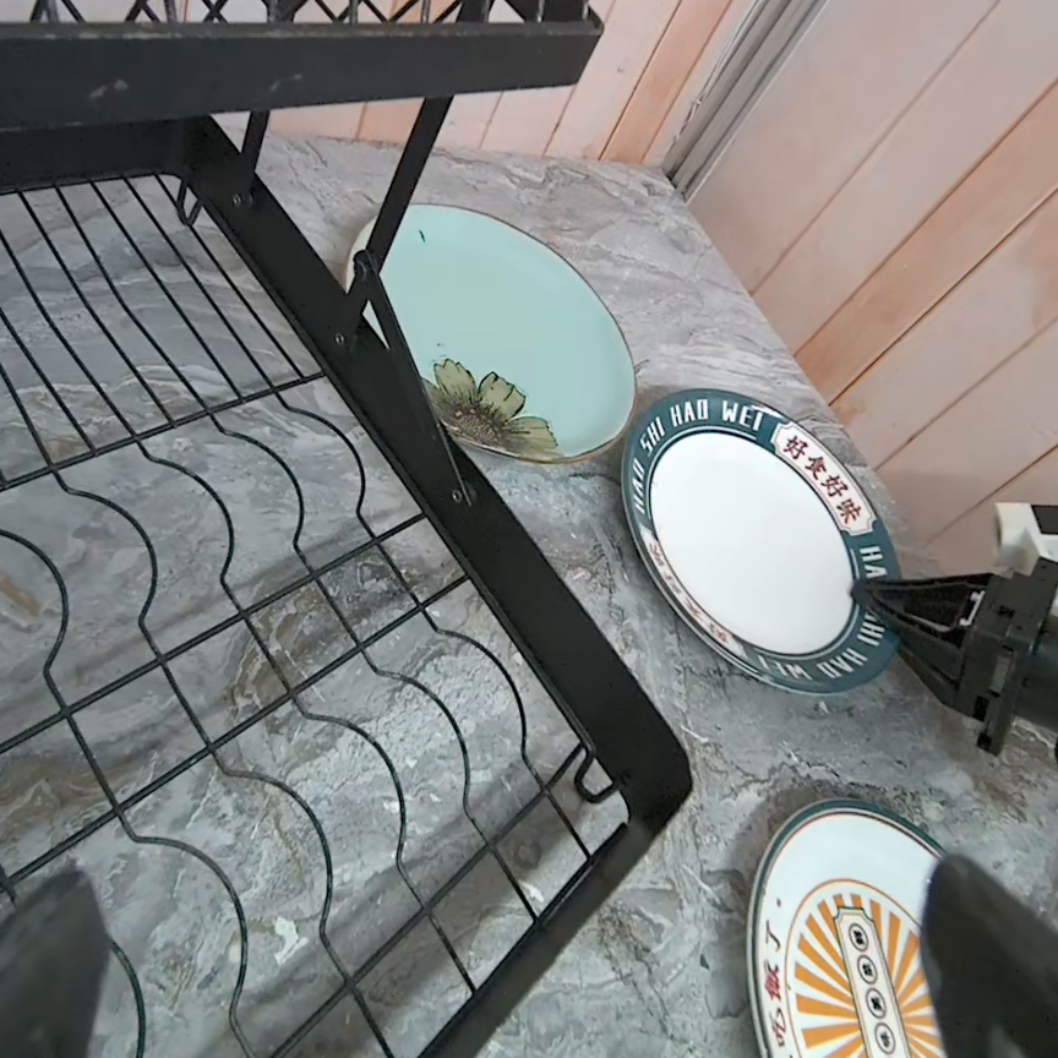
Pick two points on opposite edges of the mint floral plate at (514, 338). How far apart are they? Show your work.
Physical span ≈ 18.8 cm
Opposite edges: (462, 208), (565, 461)
Span in the image = √((565 - 462)² + (461 - 208)²) = 273 px
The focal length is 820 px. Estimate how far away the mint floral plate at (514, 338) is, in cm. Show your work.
Distance from the camera = focal length × physical span / span in the image = 820 × 18.8 / 273 = 56.5 cm
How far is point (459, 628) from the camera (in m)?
0.403
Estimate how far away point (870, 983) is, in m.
0.389
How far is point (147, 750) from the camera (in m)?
0.314
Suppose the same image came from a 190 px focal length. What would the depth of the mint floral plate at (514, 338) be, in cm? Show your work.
Distance from the camera = focal length × physical span / span in the image = 190 × 18.8 / 273 = 13.1 cm
